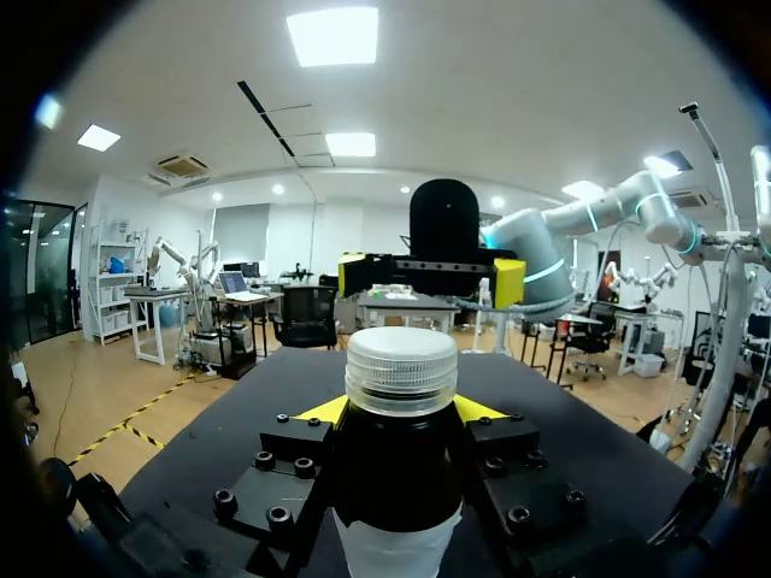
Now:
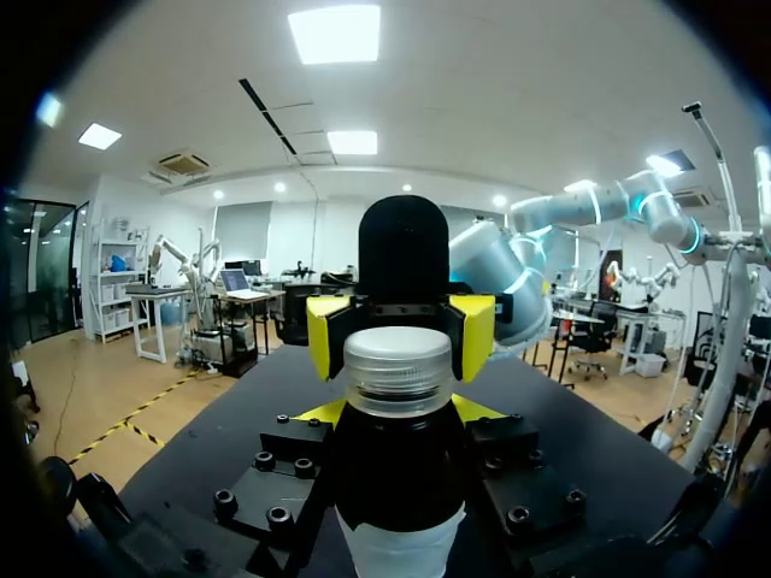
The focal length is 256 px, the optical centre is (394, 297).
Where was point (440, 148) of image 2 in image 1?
[438, 150]
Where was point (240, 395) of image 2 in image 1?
[239, 396]
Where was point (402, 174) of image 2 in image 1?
[401, 175]
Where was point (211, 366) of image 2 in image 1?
[210, 368]
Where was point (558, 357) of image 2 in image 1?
[556, 357]
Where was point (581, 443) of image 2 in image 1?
[580, 443]
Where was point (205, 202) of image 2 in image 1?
[203, 204]
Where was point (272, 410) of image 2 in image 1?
[272, 410]
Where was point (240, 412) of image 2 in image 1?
[239, 413]
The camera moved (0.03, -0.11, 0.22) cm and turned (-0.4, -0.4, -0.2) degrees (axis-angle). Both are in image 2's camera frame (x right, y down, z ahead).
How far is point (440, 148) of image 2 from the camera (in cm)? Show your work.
Match in image 1: (438, 150)
Lens distortion: too large to triangulate
Depth ≈ 247.0 cm
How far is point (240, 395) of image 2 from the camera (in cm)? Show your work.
Match in image 1: (239, 396)
Lens distortion: too large to triangulate
Depth ≈ 37.2 cm
